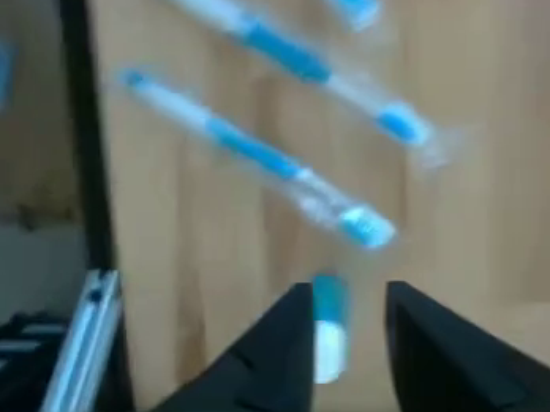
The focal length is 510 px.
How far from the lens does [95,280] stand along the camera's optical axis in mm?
335

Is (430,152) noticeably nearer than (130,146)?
Yes

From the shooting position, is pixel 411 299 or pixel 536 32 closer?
pixel 411 299

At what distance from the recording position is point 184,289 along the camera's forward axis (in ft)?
1.075

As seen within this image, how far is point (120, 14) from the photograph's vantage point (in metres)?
0.309

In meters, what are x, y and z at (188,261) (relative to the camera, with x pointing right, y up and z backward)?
(-0.053, -0.035, -0.324)

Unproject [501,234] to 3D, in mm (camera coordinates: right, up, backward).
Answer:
(129, -16, -283)

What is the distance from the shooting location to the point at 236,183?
1.016 feet

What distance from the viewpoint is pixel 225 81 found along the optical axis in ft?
0.991

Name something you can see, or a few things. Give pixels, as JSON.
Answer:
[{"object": "bagged toothbrush", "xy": [326, 330]}]

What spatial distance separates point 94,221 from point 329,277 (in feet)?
0.499

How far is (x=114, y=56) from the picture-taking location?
1.028 feet

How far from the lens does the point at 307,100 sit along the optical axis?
0.294m

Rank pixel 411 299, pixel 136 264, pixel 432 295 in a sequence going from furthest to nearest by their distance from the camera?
1. pixel 136 264
2. pixel 432 295
3. pixel 411 299

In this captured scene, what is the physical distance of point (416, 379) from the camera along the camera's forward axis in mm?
84

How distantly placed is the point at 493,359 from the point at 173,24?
28.0 cm

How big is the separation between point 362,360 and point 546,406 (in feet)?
0.868

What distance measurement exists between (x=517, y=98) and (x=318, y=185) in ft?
0.390
